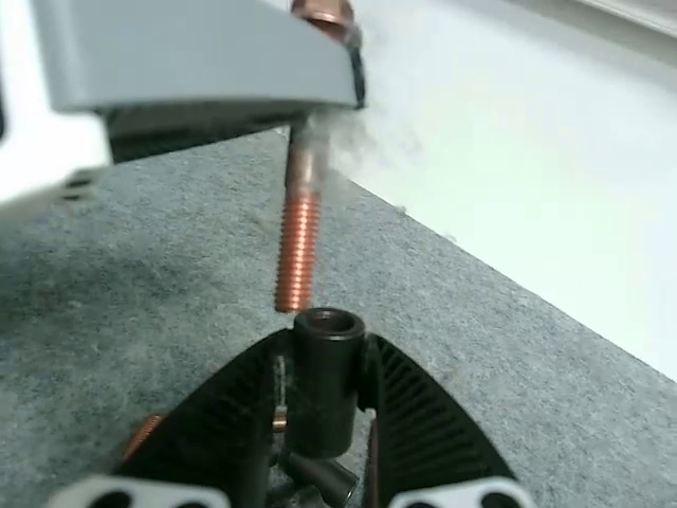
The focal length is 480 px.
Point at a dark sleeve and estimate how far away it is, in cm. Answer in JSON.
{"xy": [329, 479], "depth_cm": 22.0}
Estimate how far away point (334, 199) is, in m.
0.494
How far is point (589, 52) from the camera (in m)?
0.395
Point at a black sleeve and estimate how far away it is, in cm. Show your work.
Pixel: (326, 375)
Endpoints: (320, 458), (331, 308)
Size in pixels = √((331 - 320)² + (458 - 308)²) = 150 px
True size ≈ 4.0 cm
Depth = focal length · true size / size in pixels = 480 · 4.0 / 150 = 12.8 cm
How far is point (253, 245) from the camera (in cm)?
37.7
